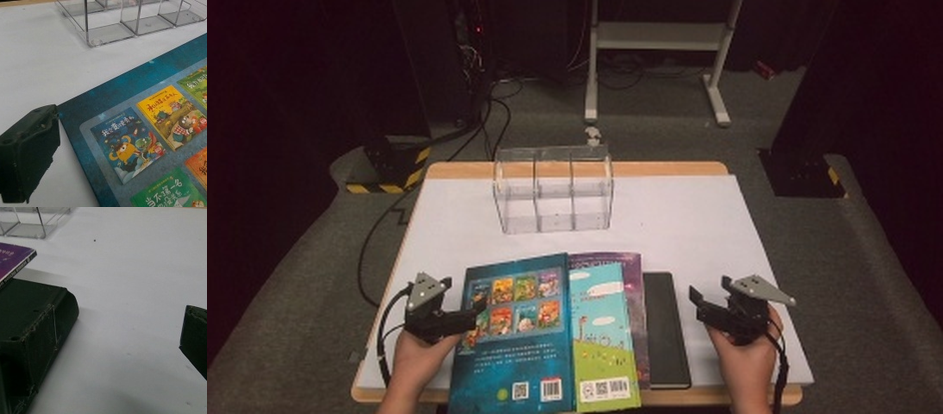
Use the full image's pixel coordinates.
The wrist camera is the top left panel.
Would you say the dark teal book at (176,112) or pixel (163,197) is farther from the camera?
The dark teal book at (176,112)

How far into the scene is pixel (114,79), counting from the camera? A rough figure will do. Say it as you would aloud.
Twenty centimetres

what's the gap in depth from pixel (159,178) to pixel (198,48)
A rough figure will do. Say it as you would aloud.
Eight centimetres

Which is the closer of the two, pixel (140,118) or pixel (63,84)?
Pixel (140,118)

